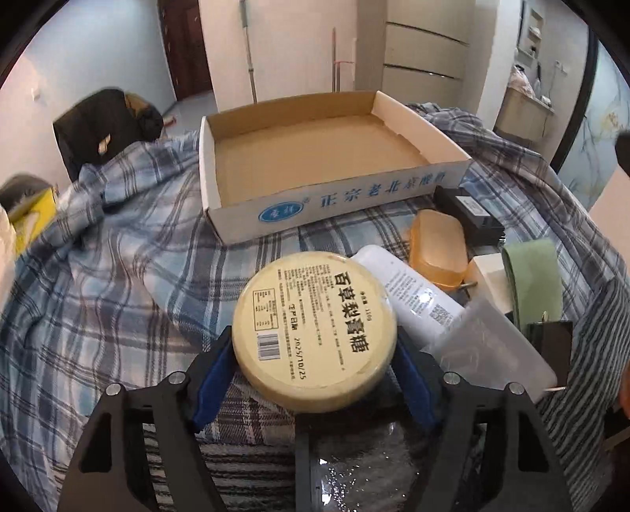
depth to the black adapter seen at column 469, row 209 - 164 mm
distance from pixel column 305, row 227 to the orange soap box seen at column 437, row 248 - 98 mm
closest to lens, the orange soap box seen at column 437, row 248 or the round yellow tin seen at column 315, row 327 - the round yellow tin
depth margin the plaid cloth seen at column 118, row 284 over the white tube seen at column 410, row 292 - 25 mm
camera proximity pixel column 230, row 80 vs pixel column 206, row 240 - pixel column 206, row 240
